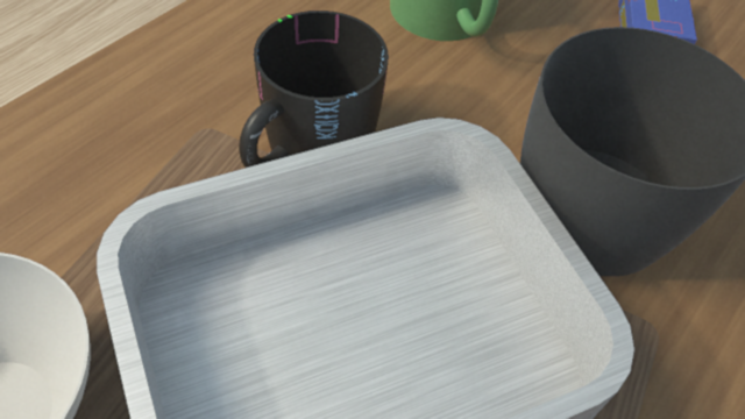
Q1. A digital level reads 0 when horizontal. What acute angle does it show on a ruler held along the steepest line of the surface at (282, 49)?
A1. 88°.

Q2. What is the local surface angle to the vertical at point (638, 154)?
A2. 12°.

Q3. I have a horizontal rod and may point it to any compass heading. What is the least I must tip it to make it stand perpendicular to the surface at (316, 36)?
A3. 2°.

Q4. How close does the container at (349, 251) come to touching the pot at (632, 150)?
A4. 0.006m.

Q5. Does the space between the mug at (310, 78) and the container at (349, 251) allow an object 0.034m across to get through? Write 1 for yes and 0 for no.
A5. 0

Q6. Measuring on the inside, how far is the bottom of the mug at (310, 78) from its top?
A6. 0.064m.

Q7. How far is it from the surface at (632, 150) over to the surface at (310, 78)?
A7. 0.206m.

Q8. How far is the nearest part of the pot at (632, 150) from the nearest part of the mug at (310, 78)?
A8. 0.080m.

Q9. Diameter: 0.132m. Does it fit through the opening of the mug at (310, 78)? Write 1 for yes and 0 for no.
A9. 0

